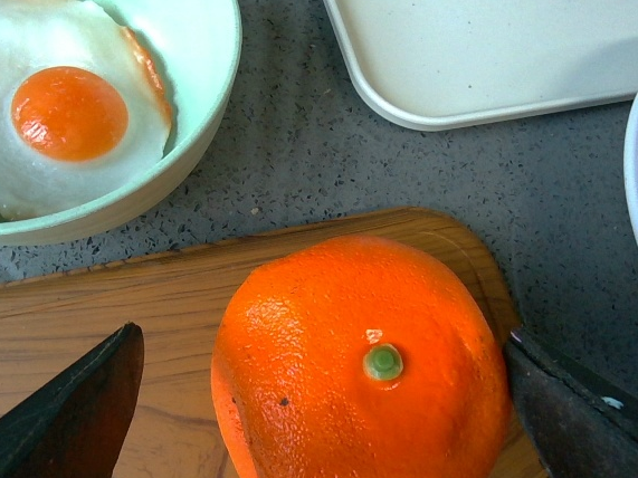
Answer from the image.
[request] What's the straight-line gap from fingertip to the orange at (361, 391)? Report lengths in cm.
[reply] 1.9 centimetres in a straight line.
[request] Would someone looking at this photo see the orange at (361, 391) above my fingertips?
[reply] No.
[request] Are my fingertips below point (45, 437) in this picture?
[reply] No.
